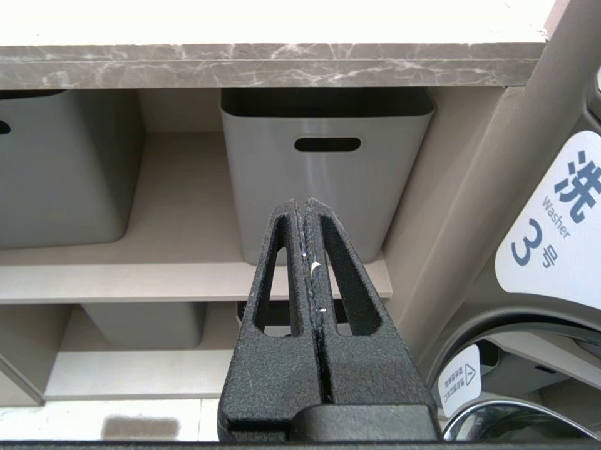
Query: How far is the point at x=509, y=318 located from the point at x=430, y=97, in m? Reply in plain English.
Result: It's about 0.268 meters.
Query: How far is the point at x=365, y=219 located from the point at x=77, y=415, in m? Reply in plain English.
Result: It's about 0.815 meters.
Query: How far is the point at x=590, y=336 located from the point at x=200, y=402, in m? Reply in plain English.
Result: It's about 0.865 meters.
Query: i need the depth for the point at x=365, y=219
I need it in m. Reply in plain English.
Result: Somewhere near 0.611 meters.
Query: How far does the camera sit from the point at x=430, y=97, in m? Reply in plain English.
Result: The point at x=430, y=97 sits about 0.502 meters away.
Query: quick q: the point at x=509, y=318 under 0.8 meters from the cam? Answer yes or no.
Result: Yes
